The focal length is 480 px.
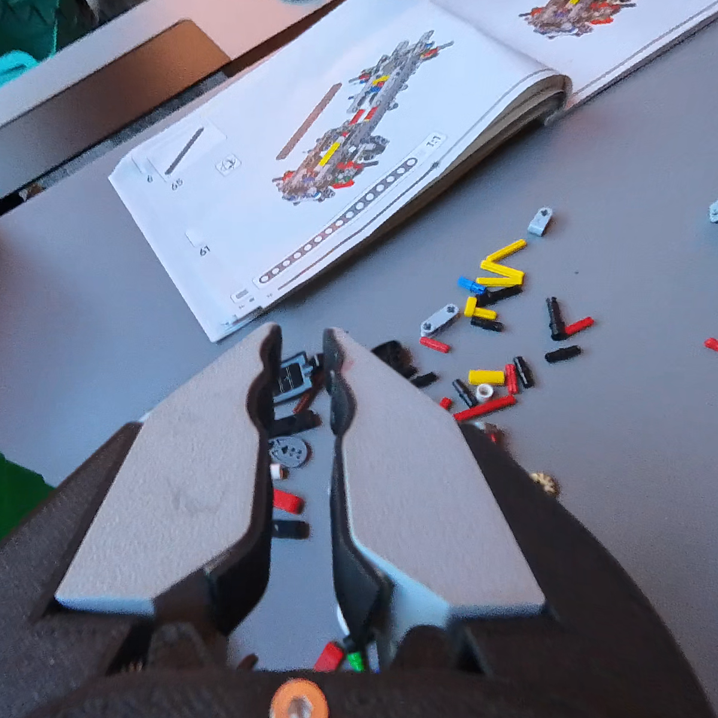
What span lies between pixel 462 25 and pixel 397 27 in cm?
5.0

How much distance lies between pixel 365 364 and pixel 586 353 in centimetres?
18.4

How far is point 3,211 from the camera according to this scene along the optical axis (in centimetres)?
37.6

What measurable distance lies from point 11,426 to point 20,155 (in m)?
0.26

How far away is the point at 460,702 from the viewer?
0.167 ft

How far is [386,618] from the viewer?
0.07 m

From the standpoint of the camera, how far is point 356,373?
110 mm

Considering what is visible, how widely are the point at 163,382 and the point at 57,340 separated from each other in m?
0.09

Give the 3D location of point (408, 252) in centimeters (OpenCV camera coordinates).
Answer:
(2.7, -6.4, 30.0)

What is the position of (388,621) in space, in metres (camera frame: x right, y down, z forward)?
(0.004, 0.039, 0.071)

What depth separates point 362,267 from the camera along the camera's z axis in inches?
11.76

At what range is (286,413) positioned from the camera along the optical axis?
0.854 ft

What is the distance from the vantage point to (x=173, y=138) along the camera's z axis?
364mm

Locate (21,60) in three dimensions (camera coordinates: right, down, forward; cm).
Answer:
(-96.9, -85.0, 129.8)

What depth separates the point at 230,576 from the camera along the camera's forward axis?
6.6cm

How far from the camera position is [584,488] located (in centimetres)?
23.0
